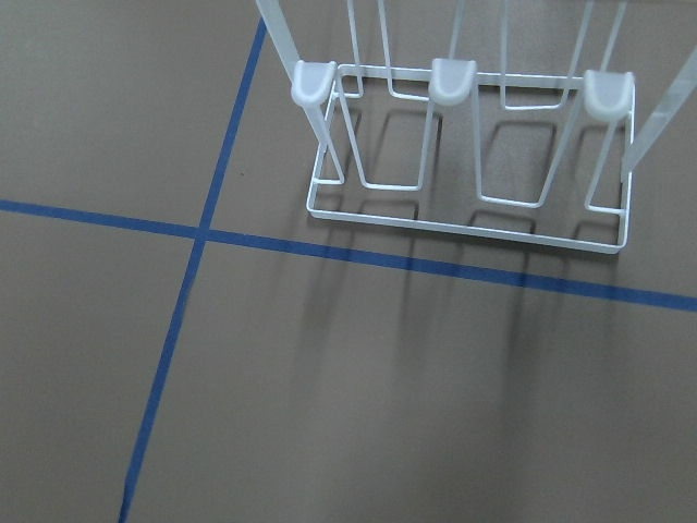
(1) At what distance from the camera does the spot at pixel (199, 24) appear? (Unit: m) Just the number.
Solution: 0.478
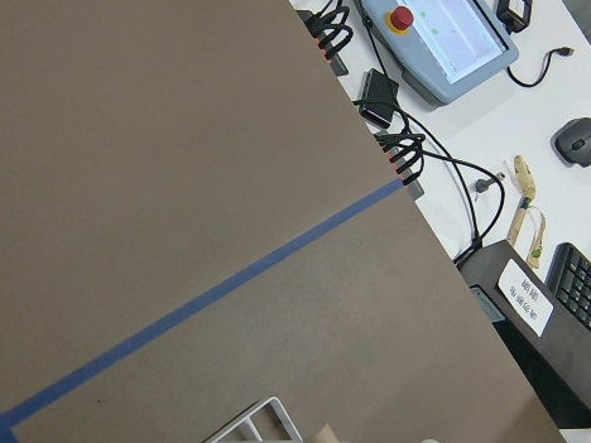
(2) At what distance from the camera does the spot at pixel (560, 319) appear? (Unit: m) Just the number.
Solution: 0.678
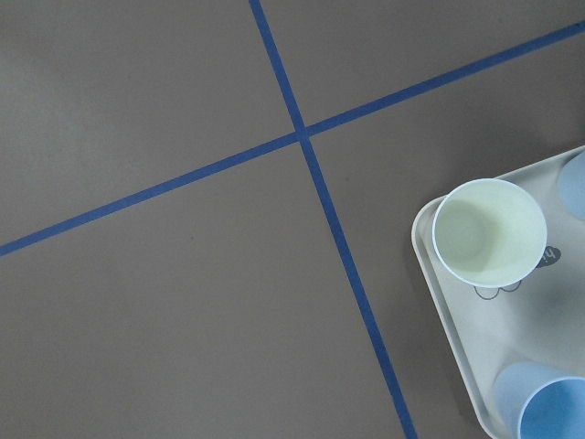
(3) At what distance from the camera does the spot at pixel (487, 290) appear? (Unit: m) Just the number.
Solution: 0.375
